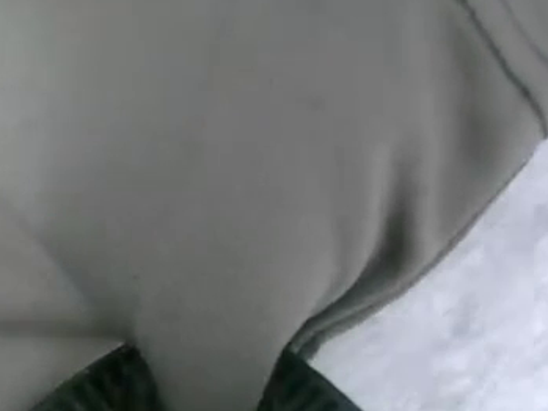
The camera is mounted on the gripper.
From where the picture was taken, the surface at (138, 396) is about 11.6 cm away.
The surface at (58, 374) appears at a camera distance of 14.2 cm.
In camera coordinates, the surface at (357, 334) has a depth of 16.3 cm.
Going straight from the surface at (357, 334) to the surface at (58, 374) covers 6.7 cm.
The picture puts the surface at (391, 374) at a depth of 16.7 cm.
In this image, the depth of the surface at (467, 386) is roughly 16.9 cm.
